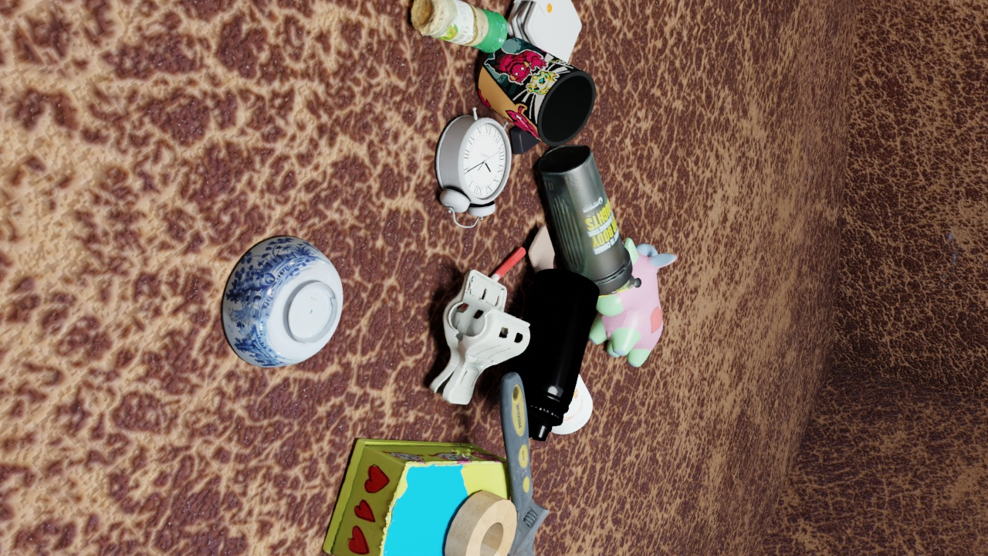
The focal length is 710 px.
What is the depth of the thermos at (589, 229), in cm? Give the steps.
Edges: (555, 147), (608, 294)
True size parallel to the image plane: about 20.7 cm
Size in pixels = sqrt((608 - 555)^2 + (294 - 147)^2) = 156 px
Distance from the camera = focal length * true size / size in pixels = 710 * 20.7 / 156 = 94.2 cm
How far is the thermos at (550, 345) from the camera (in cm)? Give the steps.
Edges: (576, 273), (530, 437)
True size parallel to the image plane: about 21.0 cm
Size in pixels = sqrt((576 - 530)^2 + (437 - 273)^2) = 170 px
Distance from the camera = focal length * true size / size in pixels = 710 * 21.0 / 170 = 87.7 cm
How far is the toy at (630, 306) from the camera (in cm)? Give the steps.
Edges: (655, 249), (611, 356)
True size parallel to the image plane: about 18.1 cm
Size in pixels = sqrt((655 - 611)^2 + (356 - 249)^2) = 116 px
Distance from the camera = focal length * true size / size in pixels = 710 * 18.1 / 116 = 110.8 cm
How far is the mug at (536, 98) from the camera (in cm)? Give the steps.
Edges: (483, 62), (587, 120)
True size parallel to the image plane: about 12.9 cm
Size in pixels = sqrt((587 - 483)^2 + (120 - 62)^2) = 119 px
Distance from the camera = focal length * true size / size in pixels = 710 * 12.9 / 119 = 77.0 cm
